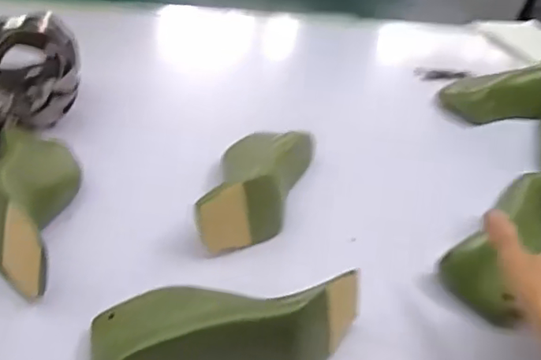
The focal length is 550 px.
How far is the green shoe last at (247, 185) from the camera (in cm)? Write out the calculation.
Opposite edges: (274, 132), (219, 255)
Physical size ≈ 15.0 cm
Size in pixels = √((274 − 219)² + (255 − 132)²) = 135 px
Distance from the camera = focal length × physical size / size in pixels = 550 × 15.0 / 135 = 61.1 cm
